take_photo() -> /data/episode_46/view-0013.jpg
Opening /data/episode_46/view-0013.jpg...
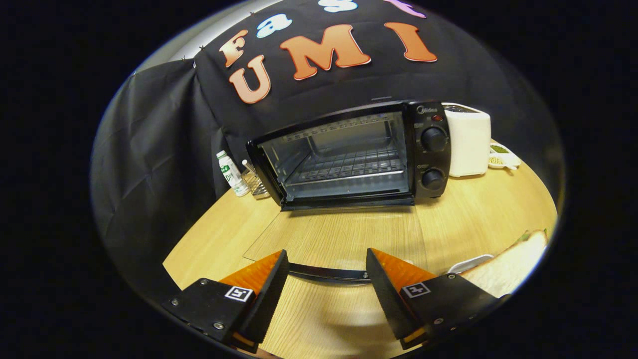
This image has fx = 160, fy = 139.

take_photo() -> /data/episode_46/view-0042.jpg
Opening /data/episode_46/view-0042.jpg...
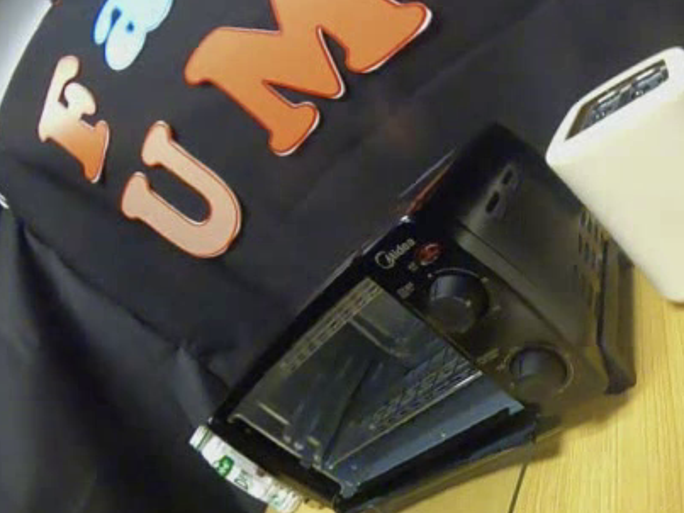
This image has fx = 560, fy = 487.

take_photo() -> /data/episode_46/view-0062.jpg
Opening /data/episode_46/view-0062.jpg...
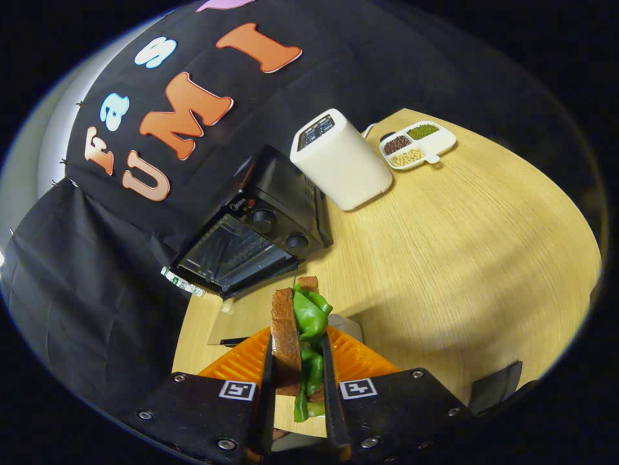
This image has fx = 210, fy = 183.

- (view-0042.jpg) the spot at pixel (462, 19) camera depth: 0.678 metres.
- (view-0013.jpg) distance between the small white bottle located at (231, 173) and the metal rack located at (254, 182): 0.090 metres.
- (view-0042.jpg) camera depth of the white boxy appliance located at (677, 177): 0.285 metres.
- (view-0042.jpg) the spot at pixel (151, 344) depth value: 1.272 metres.
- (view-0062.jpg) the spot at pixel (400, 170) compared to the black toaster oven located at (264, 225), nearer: The black toaster oven located at (264, 225).
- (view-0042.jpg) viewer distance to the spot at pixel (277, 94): 0.856 metres.
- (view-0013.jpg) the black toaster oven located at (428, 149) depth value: 0.177 metres.
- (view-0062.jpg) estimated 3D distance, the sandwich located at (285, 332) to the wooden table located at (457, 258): 0.219 metres.
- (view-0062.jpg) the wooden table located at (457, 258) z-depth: 0.207 metres.
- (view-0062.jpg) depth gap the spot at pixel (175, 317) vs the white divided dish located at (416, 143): 0.569 metres.
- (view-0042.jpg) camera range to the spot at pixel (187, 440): 1.206 metres.
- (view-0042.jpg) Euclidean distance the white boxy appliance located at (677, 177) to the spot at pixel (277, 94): 0.692 metres.
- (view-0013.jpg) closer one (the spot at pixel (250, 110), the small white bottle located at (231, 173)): The small white bottle located at (231, 173).
